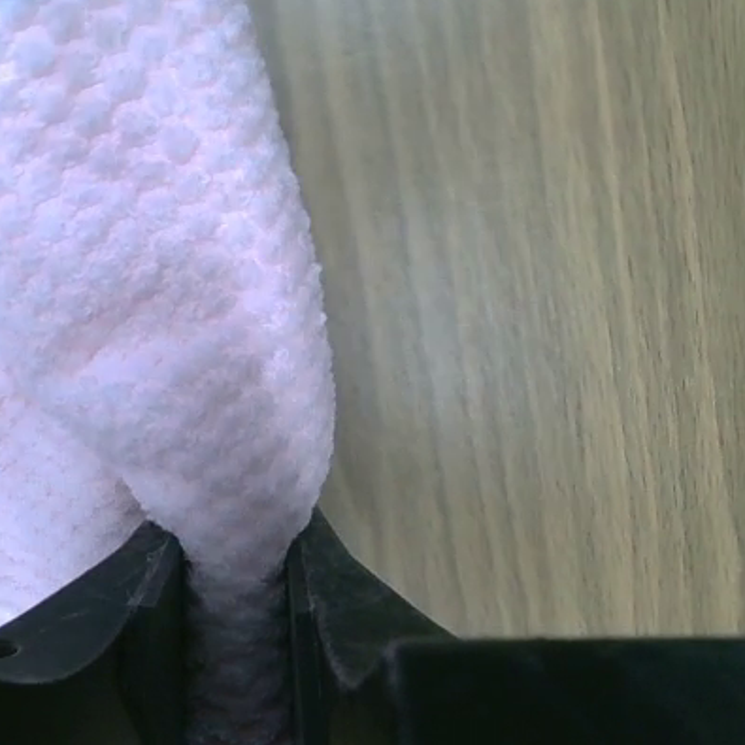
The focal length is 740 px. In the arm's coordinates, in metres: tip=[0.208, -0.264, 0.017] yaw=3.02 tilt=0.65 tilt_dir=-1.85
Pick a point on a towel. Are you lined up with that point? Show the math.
Towel: at (117, 248)
Spot straight below the gripper: (242, 507)
Gap right in the image ≈ -0.018 m
Gap up in the image ≈ 0.051 m
Image right, in the arm's axes = (cos(yaw), sin(yaw)) = (cos(3.02), sin(3.02)) = (-0.993, 0.121)
Image up, in the arm's axes = (-sin(yaw), cos(yaw)) = (-0.121, -0.993)
Move = gap right × image right + gap up × image up = -0.018 × (-0.993, 0.121) + 0.051 × (-0.121, -0.993) = (0.012, -0.053) m
New position = tip + move = (0.208, -0.264) + (0.012, -0.053) = (0.220, -0.317) m
Length of the move = √(0.012² + (-0.053)²) = 0.054 m
Lined up (within 0.02 m)? 0.054 ≥ 0.02, so no
